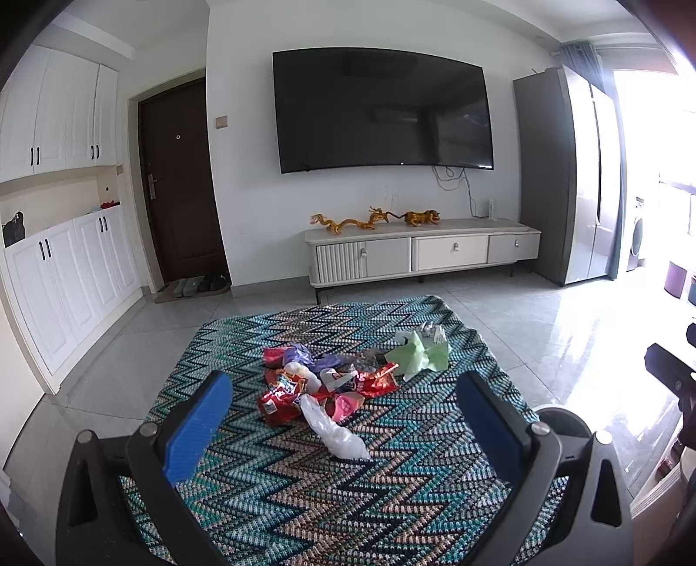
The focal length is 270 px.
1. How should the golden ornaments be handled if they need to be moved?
Gently, supporting each from beneath
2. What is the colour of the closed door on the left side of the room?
Dark brown
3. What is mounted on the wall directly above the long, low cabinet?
A large flat-screen television
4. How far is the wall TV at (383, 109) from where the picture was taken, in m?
1.44 meters
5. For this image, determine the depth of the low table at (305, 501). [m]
0.22 meters
